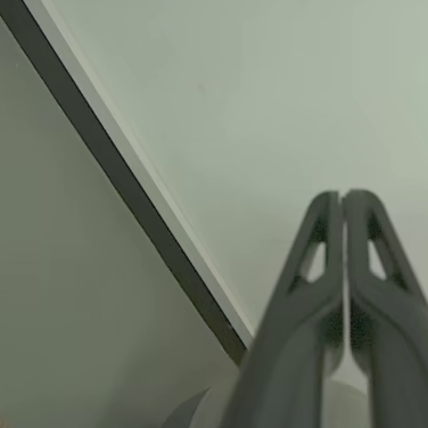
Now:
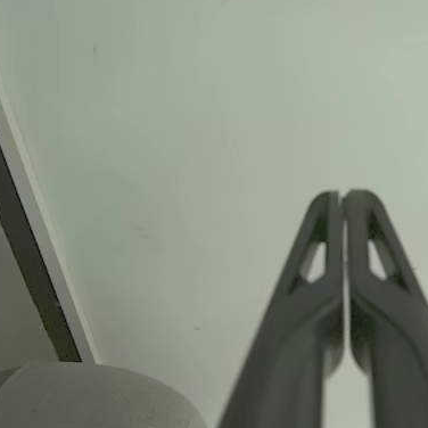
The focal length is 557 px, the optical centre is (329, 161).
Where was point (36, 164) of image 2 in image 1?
[180, 203]
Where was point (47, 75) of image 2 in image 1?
[168, 121]
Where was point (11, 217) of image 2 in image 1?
[171, 256]
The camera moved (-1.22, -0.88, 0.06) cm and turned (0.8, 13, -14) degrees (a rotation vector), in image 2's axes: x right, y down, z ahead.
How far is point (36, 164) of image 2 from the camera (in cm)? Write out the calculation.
Match in image 1: (180, 203)
Lens distortion: small
Corrected for the turn = (180, 203) rotated by (-0.8, -13, 14) degrees = (27, 158)
Shift in x = 27 - 36 = -9 px, too small to triangulate
Depth by eye ≈ 74.2 cm
